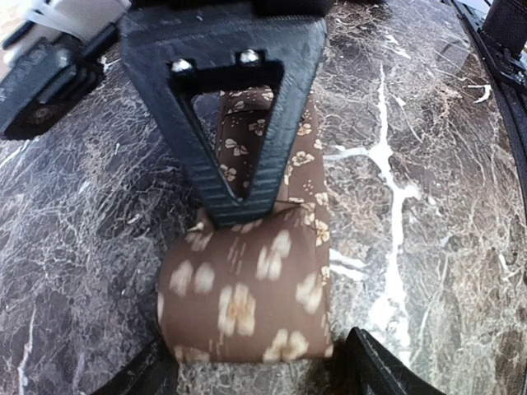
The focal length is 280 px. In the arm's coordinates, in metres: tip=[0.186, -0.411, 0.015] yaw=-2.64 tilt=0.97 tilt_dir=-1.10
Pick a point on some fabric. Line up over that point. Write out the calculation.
Fabric: at (244, 298)
Spot straight below the gripper: (263, 348)
Offset right in the image ≈ -0.007 m
Offset up in the image ≈ 0.013 m
Image right, in the arm's axes = (cos(yaw), sin(yaw)) = (cos(-2.64), sin(-2.64)) = (-0.877, -0.481)
Image up, in the arm's axes = (-sin(yaw), cos(yaw)) = (0.481, -0.877)
Move = offset right * image right + offset up * image up = -0.007 * (-0.877, -0.481) + 0.013 * (0.481, -0.877) = (0.012, -0.008) m
Target = tip + move = (0.186, -0.411) + (0.012, -0.008) = (0.198, -0.419) m
Distance to move = sqrt(0.012^2 + (-0.008)^2) = 0.014 m
Lined up before the move (within 0.02 m)? 0.014 < 0.02, so yes
